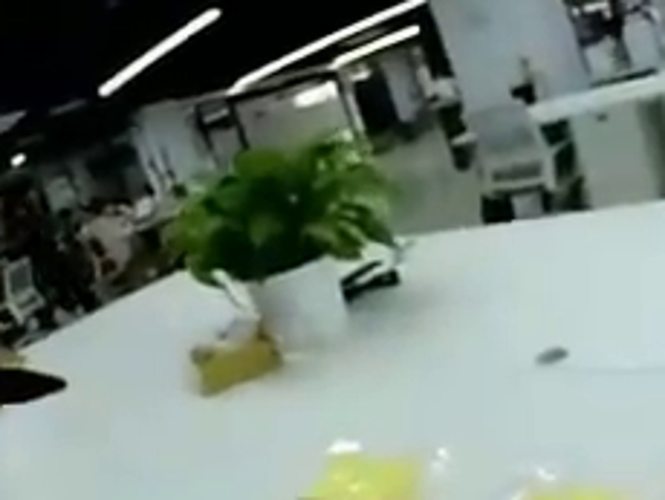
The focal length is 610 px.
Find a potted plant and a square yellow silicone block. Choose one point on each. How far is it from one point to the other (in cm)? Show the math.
Potted plant: at (284, 215), depth: about 92.3 cm
Square yellow silicone block: at (359, 498), depth: about 45.5 cm
Difference in the image plane: about 26.0 cm
Depth difference = 92.3 - 45.5 = 46.8 cm
Straight-line distance = sqrt(difference in the image plane^2 + depth difference^2) = sqrt(26.0^2 + 46.8^2) = 53.5 cm
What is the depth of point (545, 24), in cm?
526.1
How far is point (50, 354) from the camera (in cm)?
162.4
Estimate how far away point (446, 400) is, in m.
0.65
